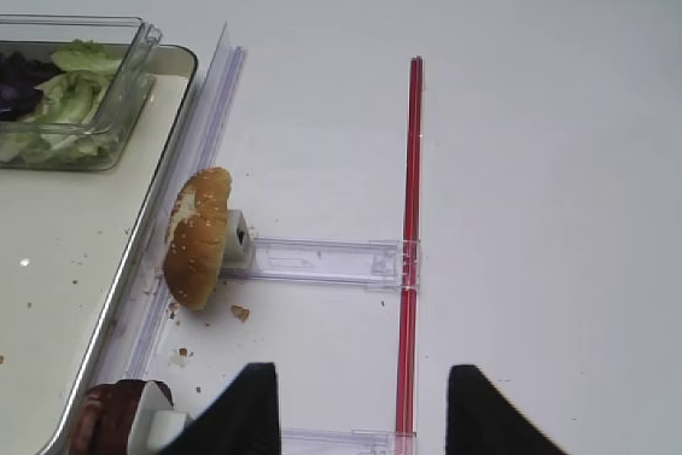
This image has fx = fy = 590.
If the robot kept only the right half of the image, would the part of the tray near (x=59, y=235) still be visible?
no
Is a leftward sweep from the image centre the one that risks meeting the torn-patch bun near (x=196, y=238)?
yes
